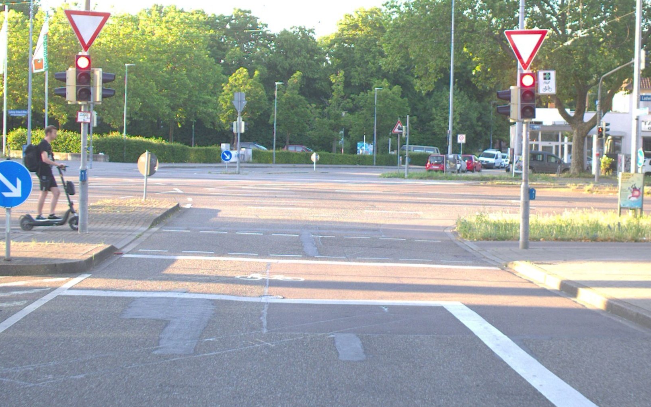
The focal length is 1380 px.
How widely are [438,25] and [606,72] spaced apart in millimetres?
9516

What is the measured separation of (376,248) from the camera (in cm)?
2404

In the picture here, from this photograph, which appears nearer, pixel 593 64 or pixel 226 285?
pixel 226 285

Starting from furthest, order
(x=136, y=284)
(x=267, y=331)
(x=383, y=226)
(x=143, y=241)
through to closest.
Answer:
(x=383, y=226)
(x=143, y=241)
(x=136, y=284)
(x=267, y=331)

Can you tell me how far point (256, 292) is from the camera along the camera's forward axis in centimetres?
1588

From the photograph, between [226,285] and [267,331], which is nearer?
[267,331]

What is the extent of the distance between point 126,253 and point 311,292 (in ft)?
17.3

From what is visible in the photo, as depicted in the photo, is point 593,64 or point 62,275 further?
point 593,64

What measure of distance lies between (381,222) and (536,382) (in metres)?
21.4

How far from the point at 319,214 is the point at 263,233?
6.98 metres

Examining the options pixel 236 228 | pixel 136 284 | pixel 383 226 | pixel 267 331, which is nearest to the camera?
pixel 267 331

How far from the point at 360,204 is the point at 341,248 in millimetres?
14330

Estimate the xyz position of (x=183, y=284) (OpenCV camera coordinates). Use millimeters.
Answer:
(-1704, 965, 16525)

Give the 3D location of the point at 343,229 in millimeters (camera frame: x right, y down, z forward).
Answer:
(383, 533, 28418)

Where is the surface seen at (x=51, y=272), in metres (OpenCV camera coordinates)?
(-3.37, 0.84, 16.95)

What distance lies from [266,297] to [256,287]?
92cm

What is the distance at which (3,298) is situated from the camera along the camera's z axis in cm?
1450

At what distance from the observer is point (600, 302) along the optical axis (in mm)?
15578

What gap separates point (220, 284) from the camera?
1670 centimetres

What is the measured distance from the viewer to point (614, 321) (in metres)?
13.8

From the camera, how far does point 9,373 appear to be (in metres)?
9.74

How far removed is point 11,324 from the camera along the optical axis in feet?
40.6

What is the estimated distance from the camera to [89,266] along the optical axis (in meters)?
17.4
